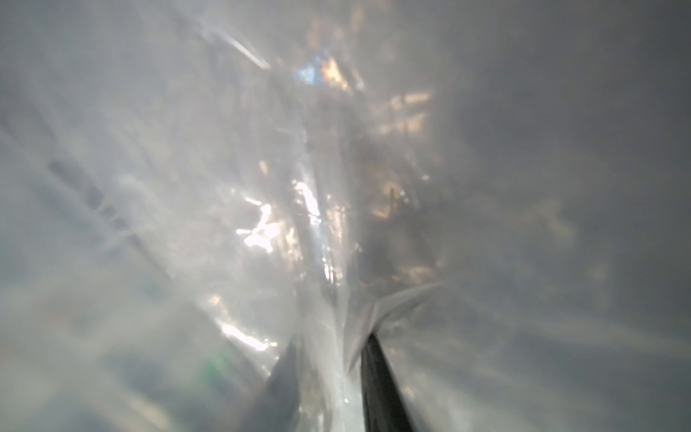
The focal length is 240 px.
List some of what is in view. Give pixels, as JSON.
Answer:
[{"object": "bag", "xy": [299, 187]}]

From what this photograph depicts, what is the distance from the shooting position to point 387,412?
2.33 inches
